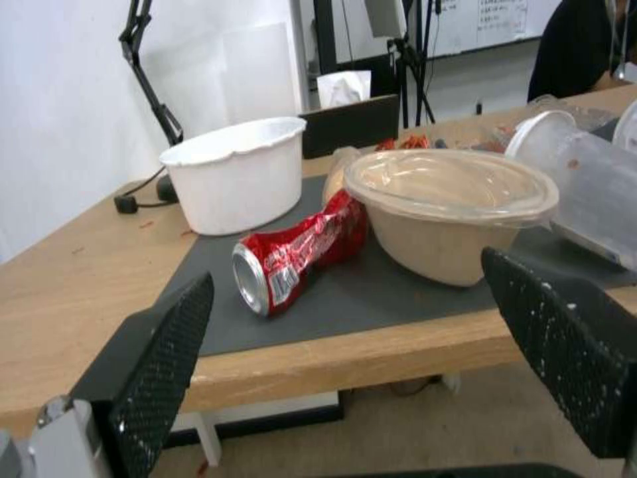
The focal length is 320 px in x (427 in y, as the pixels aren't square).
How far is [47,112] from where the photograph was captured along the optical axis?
80.9 centimetres

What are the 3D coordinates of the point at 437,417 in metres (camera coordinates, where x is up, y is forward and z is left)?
(-0.454, 1.112, -0.414)

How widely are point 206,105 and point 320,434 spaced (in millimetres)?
885

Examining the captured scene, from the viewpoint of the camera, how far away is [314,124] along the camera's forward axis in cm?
72.2

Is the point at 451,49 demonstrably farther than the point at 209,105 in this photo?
Yes

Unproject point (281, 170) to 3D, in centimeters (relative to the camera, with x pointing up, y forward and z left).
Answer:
(7.6, 46.2, 5.2)

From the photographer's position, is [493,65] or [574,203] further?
[493,65]

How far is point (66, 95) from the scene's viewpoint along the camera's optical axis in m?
0.80

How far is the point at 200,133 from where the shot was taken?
83.3 cm

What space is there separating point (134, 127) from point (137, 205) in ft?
0.89

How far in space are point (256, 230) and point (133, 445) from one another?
1.321 ft

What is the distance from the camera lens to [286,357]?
25.9 cm

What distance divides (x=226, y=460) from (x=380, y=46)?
2.42 m

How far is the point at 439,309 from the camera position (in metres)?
0.27

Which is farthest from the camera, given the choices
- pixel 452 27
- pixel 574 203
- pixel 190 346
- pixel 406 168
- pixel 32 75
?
pixel 452 27

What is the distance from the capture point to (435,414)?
3.680 feet

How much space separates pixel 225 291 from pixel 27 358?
20.0 centimetres

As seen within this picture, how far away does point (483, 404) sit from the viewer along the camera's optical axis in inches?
44.10

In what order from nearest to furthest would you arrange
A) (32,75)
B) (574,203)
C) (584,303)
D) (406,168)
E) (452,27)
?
(584,303)
(574,203)
(406,168)
(32,75)
(452,27)

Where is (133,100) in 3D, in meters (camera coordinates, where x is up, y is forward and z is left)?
(0.267, 0.806, 0.465)

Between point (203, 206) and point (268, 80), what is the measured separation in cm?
40.4

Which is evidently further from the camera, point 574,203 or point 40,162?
point 40,162

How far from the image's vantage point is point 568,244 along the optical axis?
1.039 ft
